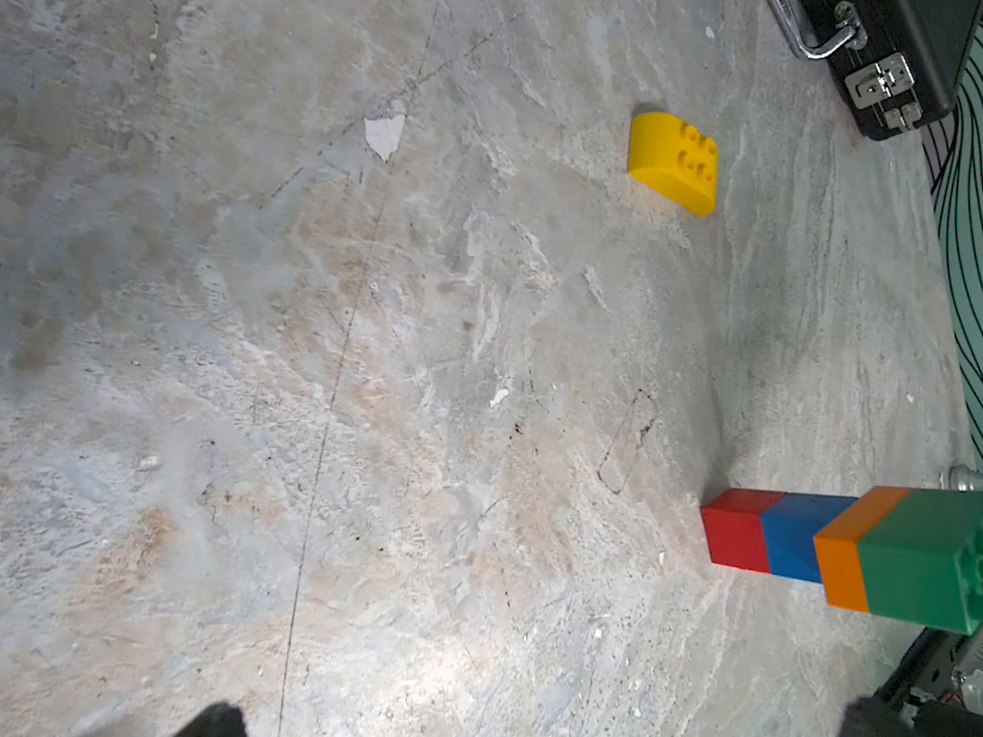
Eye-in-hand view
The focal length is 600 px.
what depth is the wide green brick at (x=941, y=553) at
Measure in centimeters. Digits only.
23.8
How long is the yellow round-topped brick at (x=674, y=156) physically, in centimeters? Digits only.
5.4
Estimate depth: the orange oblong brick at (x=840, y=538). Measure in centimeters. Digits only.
26.8
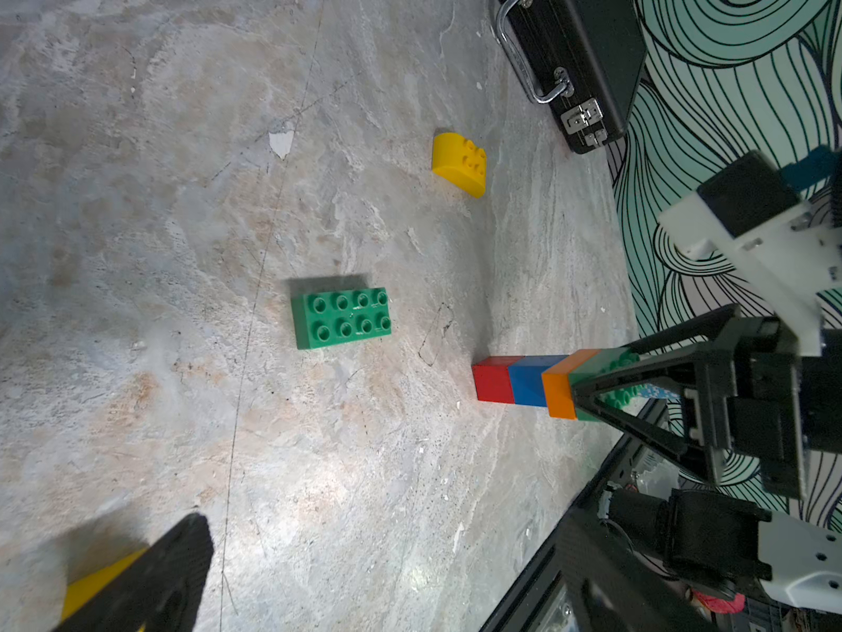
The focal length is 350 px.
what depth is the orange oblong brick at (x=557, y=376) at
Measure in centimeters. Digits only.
26.1
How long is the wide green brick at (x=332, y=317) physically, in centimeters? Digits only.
6.6
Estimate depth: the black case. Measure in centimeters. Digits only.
39.5
